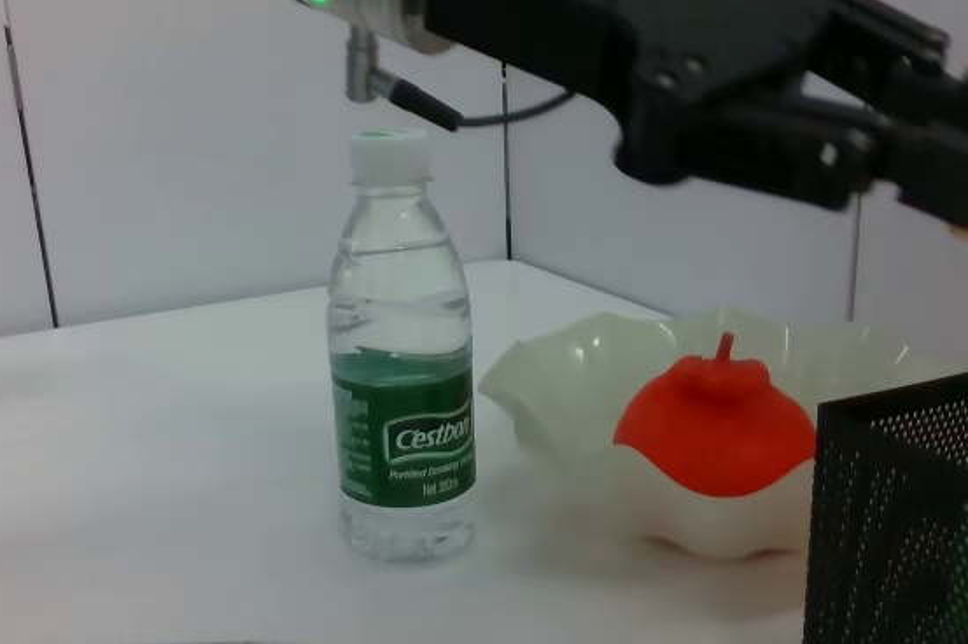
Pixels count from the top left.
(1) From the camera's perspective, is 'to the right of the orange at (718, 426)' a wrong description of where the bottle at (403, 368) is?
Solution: yes
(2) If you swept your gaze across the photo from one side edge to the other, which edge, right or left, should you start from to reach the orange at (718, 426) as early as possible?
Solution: right
